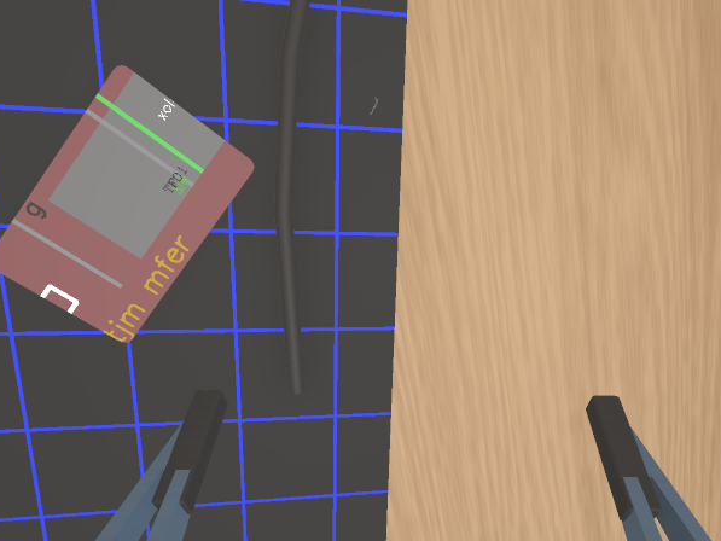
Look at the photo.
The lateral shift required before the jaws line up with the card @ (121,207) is 10 centimetres left.
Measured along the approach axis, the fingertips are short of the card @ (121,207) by 7 centimetres.
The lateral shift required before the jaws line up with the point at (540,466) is 7 centimetres right.
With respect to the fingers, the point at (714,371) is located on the right.
